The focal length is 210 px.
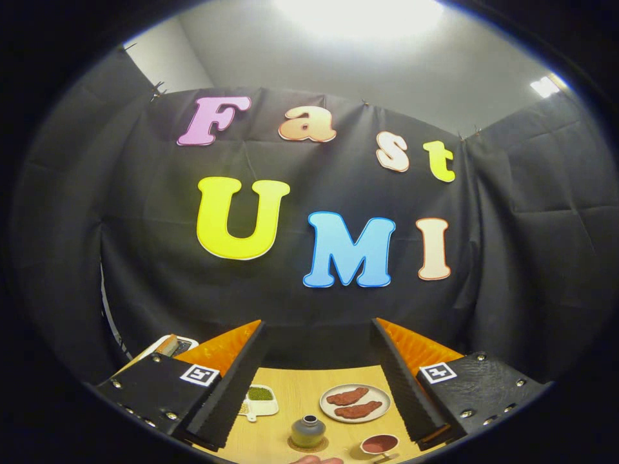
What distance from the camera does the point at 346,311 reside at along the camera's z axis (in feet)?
2.252

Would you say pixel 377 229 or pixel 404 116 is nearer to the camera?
pixel 377 229

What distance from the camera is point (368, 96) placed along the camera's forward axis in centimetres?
91.6

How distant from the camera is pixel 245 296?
633 millimetres

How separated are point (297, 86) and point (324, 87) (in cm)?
14.3

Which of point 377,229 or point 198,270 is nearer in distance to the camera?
point 198,270

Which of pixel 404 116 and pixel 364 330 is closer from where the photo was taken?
pixel 364 330

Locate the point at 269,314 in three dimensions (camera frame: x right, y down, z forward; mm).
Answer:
(-134, 309, 641)

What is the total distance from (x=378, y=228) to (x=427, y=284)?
0.358 m

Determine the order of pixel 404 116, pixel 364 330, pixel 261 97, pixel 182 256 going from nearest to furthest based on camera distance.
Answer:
pixel 182 256, pixel 364 330, pixel 261 97, pixel 404 116

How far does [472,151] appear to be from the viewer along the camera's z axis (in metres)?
0.872

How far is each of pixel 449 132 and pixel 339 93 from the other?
0.734 metres

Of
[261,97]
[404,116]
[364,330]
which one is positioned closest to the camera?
[364,330]

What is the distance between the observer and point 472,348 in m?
0.606

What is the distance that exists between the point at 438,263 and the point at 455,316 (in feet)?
1.128

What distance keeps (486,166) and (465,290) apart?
2.488 feet

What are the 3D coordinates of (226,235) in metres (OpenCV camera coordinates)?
(-0.264, 0.011, 0.638)

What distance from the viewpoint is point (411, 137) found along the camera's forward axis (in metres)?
0.875

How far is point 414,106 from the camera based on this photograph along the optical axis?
0.972 metres

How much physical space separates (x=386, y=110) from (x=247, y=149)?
757 mm

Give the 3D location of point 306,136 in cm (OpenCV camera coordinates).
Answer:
(-1.5, -43.5, 76.5)

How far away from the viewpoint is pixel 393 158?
822 millimetres

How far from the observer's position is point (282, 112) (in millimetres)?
772
